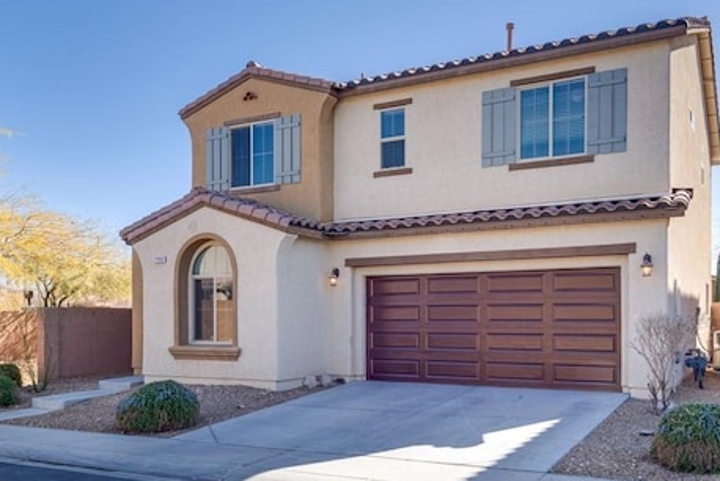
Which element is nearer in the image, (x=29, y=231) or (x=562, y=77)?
(x=562, y=77)

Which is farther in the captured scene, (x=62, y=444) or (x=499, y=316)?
(x=499, y=316)

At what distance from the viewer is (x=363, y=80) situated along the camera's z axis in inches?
616

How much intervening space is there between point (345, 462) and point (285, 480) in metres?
0.93

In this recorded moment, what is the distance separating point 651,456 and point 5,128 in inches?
755

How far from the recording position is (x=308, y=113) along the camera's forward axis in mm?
15965

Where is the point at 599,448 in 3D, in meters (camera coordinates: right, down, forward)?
(3.08, 2.67, 8.31)

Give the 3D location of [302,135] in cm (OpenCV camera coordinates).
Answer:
(-132, -245, 1603)

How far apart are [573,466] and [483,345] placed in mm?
5988

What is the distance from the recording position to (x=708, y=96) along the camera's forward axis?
17.0 meters

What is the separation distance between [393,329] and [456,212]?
291 centimetres

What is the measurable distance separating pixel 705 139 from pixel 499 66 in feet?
23.7

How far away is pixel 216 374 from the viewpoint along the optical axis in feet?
48.0

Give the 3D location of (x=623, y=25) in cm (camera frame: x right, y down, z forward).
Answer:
(520, -424, 1299)

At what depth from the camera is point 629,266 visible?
39.4 ft

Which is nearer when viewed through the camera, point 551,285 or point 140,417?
point 140,417

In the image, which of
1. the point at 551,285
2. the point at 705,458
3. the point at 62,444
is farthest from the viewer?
the point at 551,285

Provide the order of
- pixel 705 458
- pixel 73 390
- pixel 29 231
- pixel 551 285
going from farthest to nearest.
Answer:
pixel 29 231 → pixel 73 390 → pixel 551 285 → pixel 705 458

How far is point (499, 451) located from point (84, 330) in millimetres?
13635

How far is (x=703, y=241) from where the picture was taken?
1734 cm

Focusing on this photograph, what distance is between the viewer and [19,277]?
77.0ft

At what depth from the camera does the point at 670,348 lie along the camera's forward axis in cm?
1094

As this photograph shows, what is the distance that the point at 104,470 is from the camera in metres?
8.89
